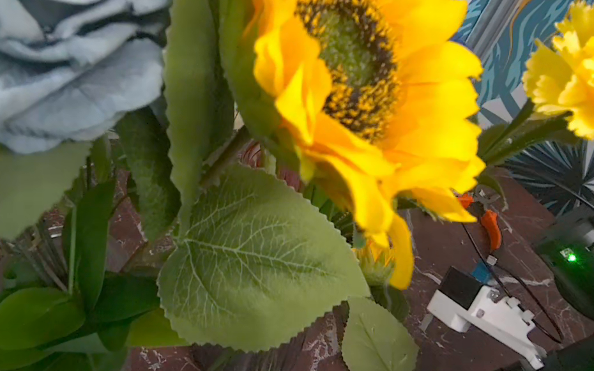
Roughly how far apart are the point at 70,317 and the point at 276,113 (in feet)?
0.502

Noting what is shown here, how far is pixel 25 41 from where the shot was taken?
0.080m

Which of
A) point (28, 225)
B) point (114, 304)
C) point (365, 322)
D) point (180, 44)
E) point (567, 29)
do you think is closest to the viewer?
point (28, 225)

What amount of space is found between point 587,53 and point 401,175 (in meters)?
0.099

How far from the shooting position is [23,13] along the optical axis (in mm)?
78

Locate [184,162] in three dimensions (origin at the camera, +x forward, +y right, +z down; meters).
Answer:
(0.106, -0.029, -0.006)

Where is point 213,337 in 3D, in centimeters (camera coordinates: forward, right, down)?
(17.4, -3.5, 5.7)

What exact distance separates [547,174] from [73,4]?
0.876m

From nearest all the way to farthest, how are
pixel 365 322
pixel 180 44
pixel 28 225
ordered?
pixel 28 225, pixel 180 44, pixel 365 322

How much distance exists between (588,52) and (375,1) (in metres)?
0.083

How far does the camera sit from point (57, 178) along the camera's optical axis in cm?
8.3

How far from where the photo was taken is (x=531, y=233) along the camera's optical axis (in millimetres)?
723

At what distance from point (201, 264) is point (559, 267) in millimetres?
280

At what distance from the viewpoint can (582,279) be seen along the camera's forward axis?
33.6cm

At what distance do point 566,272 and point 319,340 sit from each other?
0.745ft

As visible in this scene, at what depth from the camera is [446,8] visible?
0.125m

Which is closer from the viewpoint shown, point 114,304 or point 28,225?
point 28,225

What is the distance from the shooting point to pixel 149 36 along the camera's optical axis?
0.327ft

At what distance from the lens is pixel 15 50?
0.078 m

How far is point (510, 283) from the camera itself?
628mm

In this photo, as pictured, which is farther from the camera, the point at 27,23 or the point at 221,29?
the point at 221,29

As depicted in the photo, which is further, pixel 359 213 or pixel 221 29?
pixel 221 29

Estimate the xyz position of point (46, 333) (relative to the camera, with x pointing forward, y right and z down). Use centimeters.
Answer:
(16.8, -10.5, 5.8)
